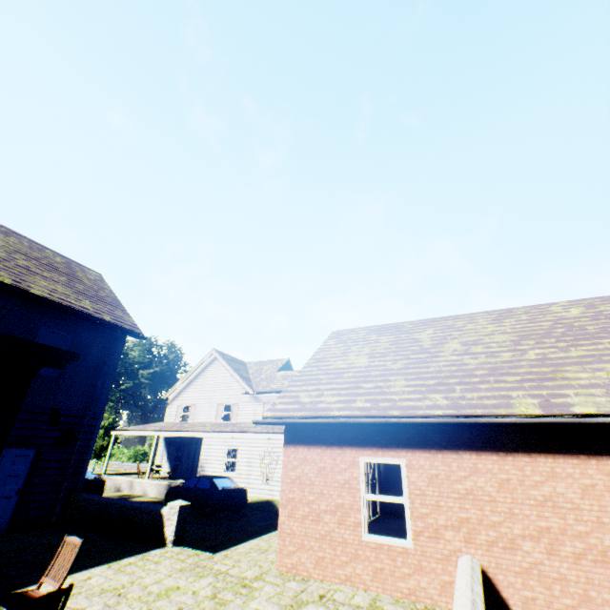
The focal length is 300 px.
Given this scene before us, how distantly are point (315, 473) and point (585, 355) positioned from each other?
281 inches

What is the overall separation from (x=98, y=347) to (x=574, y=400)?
49.1ft

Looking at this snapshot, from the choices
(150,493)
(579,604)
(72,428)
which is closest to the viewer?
(579,604)

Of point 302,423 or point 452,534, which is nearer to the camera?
point 452,534

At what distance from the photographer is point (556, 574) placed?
5.15 metres

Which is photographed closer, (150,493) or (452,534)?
(452,534)

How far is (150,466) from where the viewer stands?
22.5 meters

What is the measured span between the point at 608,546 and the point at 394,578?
145 inches

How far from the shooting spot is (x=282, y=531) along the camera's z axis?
23.9ft

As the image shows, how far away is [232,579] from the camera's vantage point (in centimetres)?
636

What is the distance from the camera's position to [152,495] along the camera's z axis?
63.5 feet

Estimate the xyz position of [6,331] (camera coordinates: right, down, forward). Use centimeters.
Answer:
(-957, 84, 977)

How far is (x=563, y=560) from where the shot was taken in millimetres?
5176

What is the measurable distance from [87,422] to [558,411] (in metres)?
14.3

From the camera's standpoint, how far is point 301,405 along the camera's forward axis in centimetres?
848

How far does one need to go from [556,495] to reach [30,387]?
14412 mm

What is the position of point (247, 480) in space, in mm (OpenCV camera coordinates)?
(-3521, 10738, 18625)

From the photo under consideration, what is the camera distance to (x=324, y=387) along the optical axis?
9.20m

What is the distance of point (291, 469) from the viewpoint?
25.6 feet

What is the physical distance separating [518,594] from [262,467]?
50.8ft

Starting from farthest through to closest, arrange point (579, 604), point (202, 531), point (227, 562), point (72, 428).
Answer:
point (202, 531), point (72, 428), point (227, 562), point (579, 604)

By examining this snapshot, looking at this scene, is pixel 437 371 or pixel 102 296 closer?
pixel 437 371

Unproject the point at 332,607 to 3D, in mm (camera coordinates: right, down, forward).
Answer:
(481, 5356, 5398)
